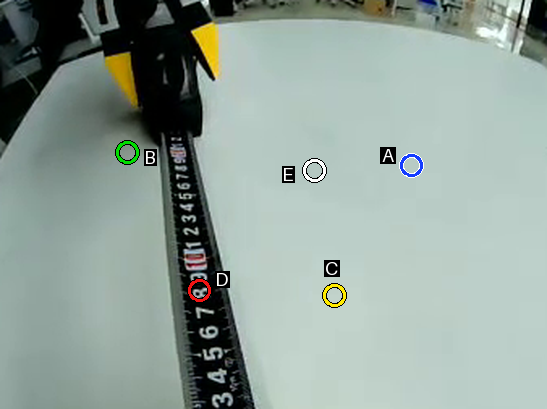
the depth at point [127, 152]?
approx. 251 mm
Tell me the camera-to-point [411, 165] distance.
approx. 237 mm
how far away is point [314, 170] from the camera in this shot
approx. 229 mm
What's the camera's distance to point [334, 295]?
approx. 162 mm
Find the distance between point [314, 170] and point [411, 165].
approx. 74 mm
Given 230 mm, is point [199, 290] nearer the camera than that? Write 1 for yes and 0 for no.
1
